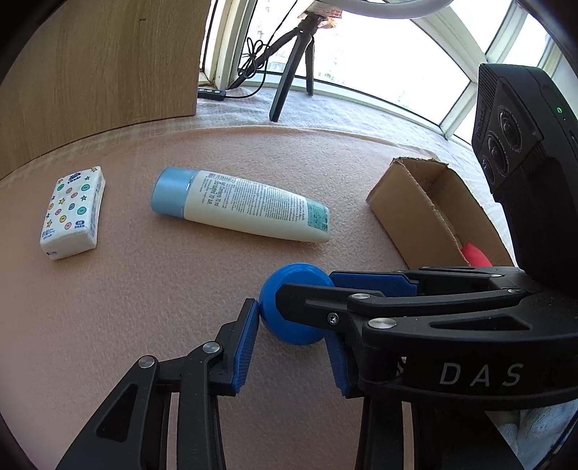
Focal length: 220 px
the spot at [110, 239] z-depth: 5.2 inches.
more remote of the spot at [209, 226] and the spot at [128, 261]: The spot at [209, 226].
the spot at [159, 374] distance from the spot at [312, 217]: 5.8 inches.
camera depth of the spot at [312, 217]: 6.8 inches.
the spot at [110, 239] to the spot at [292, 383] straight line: 6.7 inches.
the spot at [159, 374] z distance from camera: 2.4 inches.
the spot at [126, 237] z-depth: 5.5 inches.
